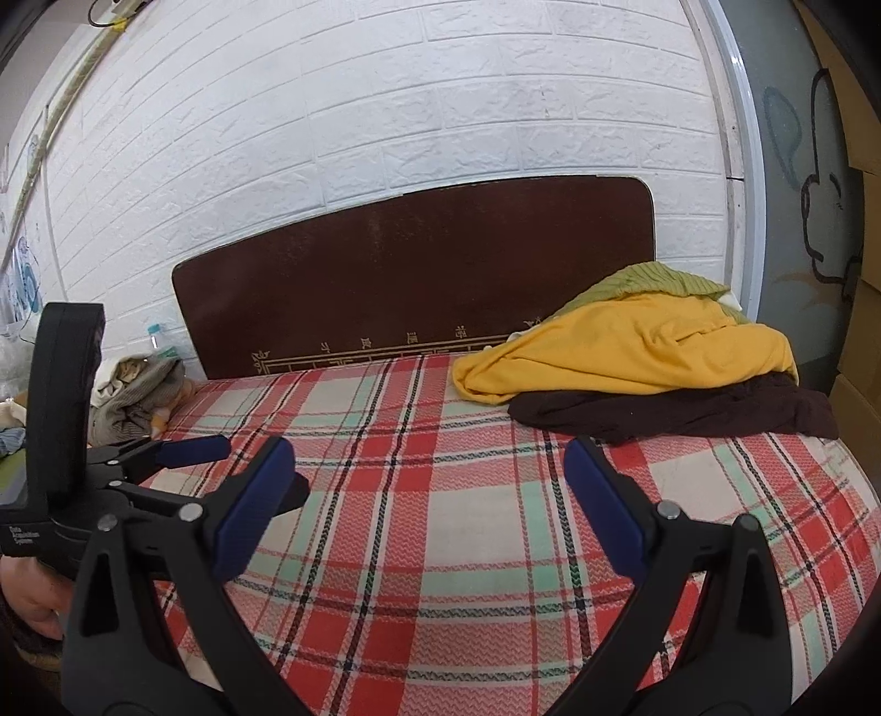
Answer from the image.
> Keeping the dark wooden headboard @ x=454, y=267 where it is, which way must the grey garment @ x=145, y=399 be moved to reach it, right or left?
Right
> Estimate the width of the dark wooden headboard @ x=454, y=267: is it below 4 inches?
No
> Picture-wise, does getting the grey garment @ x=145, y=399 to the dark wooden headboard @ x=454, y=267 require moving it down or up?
Up
